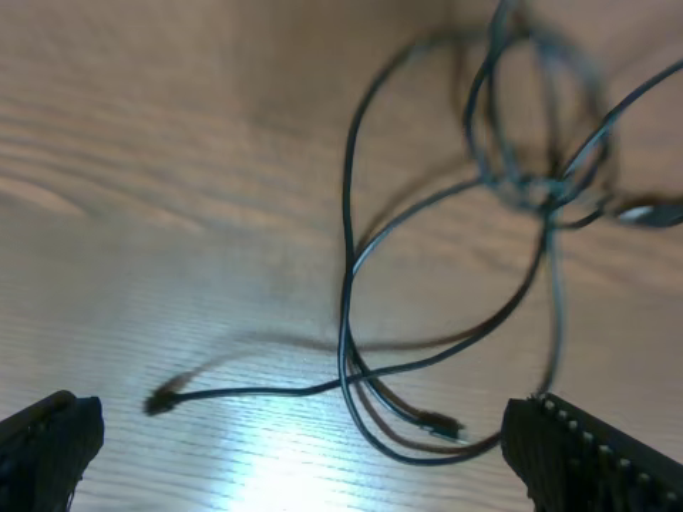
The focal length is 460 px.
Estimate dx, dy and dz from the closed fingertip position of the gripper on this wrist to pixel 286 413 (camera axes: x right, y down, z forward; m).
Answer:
(-0.027, 0.068, 0.201)

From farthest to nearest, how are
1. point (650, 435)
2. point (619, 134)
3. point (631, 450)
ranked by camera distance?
point (650, 435) > point (619, 134) > point (631, 450)

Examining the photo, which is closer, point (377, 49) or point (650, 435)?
point (377, 49)

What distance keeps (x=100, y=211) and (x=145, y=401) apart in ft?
0.40

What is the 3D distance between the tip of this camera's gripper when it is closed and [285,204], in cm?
20.0

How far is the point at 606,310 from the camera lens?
313 mm

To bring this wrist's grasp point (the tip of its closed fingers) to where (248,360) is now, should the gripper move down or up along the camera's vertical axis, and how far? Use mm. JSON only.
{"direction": "down", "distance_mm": 32}

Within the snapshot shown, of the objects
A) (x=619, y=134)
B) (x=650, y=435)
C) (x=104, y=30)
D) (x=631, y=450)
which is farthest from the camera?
(x=650, y=435)

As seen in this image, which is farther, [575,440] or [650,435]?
[650,435]

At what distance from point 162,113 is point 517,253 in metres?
0.24

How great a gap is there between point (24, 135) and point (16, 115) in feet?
0.04

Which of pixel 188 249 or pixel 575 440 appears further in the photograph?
pixel 188 249

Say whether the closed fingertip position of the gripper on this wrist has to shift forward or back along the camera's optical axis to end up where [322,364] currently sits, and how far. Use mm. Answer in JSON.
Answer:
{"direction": "forward", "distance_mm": 200}

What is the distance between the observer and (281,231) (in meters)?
0.28

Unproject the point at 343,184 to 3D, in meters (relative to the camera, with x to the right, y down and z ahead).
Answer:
(0.001, -0.044, 0.284)

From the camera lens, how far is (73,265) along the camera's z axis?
0.27m

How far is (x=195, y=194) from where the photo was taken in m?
0.28

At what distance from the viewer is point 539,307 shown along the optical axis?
308 mm

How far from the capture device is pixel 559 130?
29.7cm

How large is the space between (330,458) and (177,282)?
0.15 meters

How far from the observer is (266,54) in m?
0.27

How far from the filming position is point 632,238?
310 millimetres

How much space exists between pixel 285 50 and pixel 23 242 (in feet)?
0.65

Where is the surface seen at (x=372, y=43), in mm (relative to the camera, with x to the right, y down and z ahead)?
(18, -128, 279)

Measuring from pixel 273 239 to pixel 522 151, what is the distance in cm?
16.4

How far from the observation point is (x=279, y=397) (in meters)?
0.29

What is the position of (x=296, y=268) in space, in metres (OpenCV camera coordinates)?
(-0.028, 0.008, 0.287)
